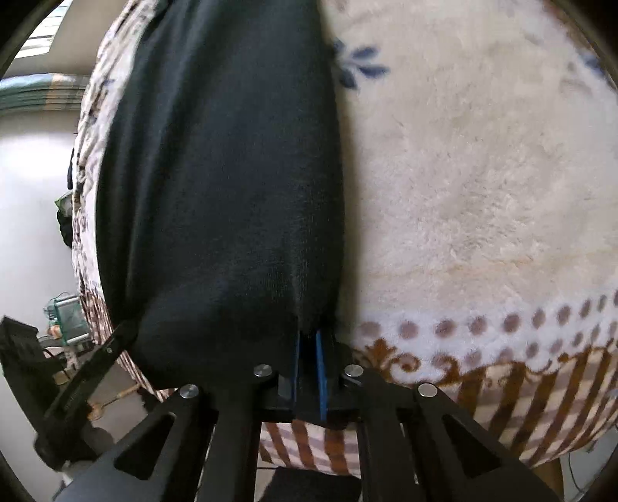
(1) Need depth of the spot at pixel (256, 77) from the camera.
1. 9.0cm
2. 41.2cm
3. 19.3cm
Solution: 1
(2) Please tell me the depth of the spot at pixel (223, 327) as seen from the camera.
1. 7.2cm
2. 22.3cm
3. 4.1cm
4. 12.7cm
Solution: 4
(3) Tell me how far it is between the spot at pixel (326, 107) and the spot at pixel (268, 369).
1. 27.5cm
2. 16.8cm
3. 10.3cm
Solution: 3
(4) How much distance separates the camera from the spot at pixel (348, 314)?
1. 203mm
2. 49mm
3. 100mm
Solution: 3
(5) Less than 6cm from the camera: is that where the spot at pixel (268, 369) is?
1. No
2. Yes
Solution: 1
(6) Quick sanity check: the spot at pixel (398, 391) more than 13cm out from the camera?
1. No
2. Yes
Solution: 1
